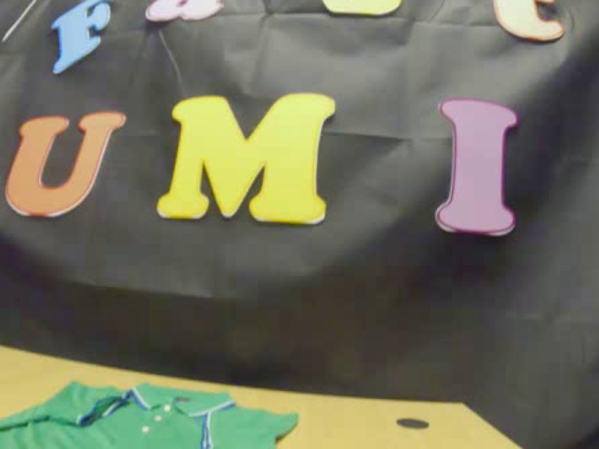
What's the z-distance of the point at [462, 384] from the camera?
Somewhere near 72.6 cm.
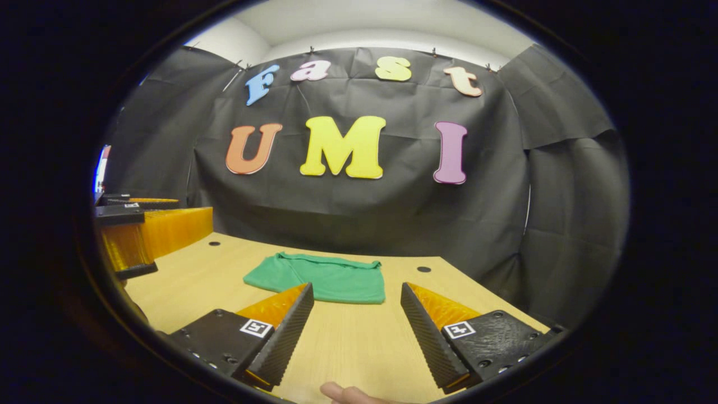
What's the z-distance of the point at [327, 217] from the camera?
Somewhere near 72.1 cm.
